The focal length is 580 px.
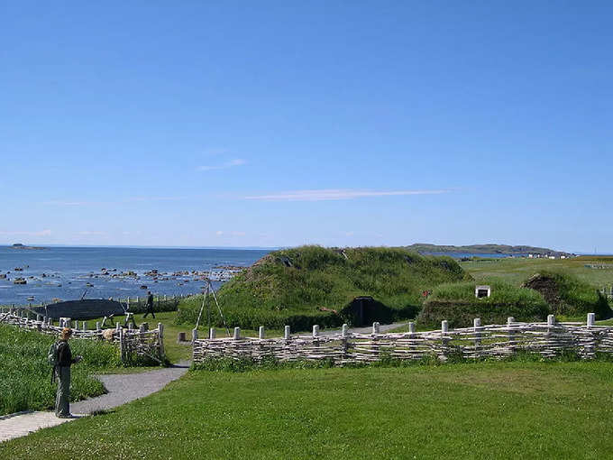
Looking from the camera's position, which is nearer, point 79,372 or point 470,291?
point 79,372

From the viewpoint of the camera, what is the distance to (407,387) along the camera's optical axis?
15.0 meters

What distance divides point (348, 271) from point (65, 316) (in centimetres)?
2071

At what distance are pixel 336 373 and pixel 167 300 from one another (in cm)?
3390

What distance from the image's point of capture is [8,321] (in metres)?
36.2

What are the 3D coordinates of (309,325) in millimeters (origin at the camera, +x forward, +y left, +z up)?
(35031, -190, -5740)

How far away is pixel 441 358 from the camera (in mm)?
19141

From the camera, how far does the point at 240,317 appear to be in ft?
115

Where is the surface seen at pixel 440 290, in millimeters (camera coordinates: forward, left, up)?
(32812, -7567, -3440)

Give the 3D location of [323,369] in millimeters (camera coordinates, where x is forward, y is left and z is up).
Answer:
(19891, -571, -4772)

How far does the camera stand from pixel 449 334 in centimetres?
1925

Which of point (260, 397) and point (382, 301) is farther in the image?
point (382, 301)

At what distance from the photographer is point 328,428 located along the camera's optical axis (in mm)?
11516

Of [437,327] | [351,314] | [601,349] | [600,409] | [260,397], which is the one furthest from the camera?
[351,314]

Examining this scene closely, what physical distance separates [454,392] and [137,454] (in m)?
7.62

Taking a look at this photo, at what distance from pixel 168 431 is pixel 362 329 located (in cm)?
2476

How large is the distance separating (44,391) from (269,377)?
21.7 ft

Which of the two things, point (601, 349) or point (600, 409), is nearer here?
point (600, 409)

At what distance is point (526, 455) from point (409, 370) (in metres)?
8.38

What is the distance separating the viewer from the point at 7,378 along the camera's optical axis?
58.0 feet

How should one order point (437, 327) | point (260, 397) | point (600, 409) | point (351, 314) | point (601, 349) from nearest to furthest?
point (600, 409), point (260, 397), point (601, 349), point (437, 327), point (351, 314)

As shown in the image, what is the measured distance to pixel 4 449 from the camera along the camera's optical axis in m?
11.3

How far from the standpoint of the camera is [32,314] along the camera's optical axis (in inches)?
1585
